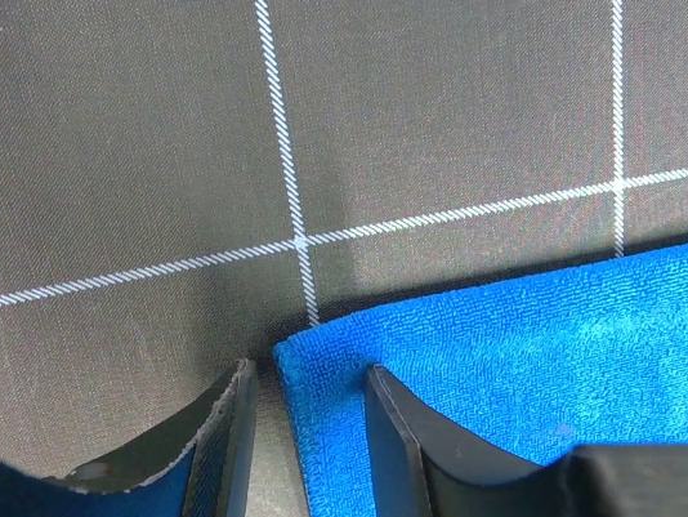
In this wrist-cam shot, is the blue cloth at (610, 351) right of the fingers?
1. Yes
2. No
1. Yes

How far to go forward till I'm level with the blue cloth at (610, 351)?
1.4 centimeters

